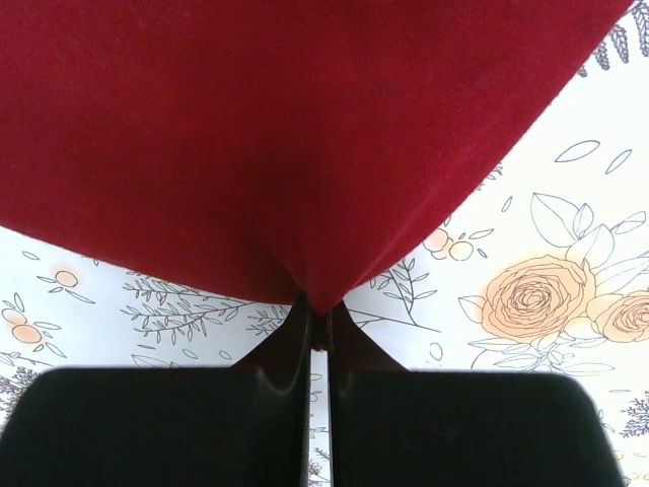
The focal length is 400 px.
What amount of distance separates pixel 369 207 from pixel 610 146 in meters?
0.074

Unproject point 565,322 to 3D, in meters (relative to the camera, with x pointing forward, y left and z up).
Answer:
(0.153, -0.094, -0.029)

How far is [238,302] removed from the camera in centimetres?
15.6

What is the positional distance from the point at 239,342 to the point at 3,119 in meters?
0.110

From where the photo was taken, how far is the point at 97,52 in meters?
0.104

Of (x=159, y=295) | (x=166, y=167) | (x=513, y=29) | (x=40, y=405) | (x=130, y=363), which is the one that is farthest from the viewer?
(x=130, y=363)

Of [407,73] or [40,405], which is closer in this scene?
[40,405]

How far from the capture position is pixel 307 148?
0.116 meters

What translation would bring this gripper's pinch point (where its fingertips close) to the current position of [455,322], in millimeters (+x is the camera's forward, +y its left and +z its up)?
(7, -53, -10)

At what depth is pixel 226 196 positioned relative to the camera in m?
0.127

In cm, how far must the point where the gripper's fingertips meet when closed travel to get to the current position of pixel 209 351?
5.9

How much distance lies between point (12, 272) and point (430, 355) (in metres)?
0.170

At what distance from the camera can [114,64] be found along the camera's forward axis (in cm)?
10.5

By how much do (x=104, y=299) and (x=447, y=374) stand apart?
159 mm

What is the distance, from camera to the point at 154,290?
15.4cm

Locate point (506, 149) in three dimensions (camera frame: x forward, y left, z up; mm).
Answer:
(116, -53, 29)

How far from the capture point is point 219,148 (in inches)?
4.68

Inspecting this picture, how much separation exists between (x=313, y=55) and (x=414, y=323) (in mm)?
104

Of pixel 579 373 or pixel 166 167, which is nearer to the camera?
pixel 166 167

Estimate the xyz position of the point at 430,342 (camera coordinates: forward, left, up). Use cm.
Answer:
(16.2, -4.3, -3.8)

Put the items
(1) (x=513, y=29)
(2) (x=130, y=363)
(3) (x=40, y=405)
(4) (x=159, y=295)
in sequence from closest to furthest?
1. (3) (x=40, y=405)
2. (1) (x=513, y=29)
3. (4) (x=159, y=295)
4. (2) (x=130, y=363)

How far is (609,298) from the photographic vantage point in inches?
5.77

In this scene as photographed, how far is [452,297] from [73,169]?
0.136 metres

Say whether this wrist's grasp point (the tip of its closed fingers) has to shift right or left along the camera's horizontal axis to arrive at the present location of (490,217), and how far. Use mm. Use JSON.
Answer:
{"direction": "right", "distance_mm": 56}

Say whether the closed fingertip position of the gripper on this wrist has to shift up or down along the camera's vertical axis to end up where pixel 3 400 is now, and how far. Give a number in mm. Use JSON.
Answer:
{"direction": "down", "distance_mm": 57}

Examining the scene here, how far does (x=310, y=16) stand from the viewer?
0.319ft

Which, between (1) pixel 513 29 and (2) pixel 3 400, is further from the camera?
(2) pixel 3 400
